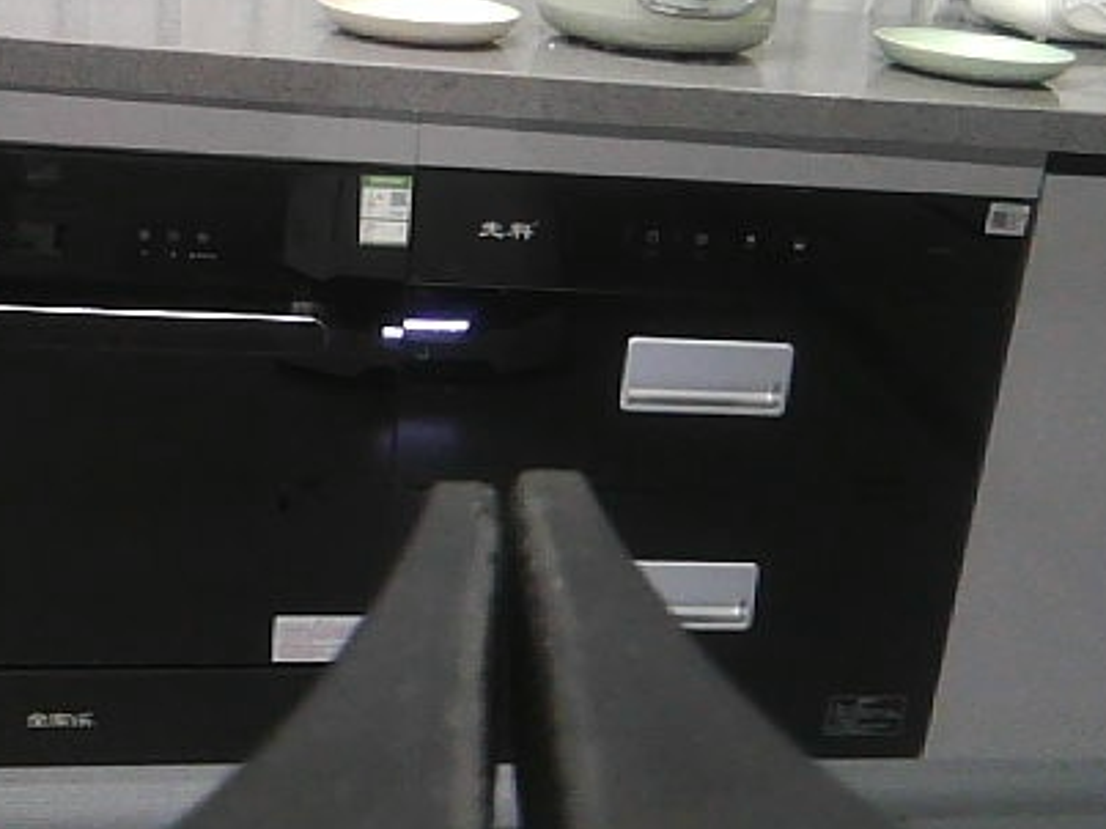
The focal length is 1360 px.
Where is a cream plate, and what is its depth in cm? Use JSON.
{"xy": [487, 23], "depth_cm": 125.7}
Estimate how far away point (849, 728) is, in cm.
144.4
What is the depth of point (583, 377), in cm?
127.3
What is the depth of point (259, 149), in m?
1.16
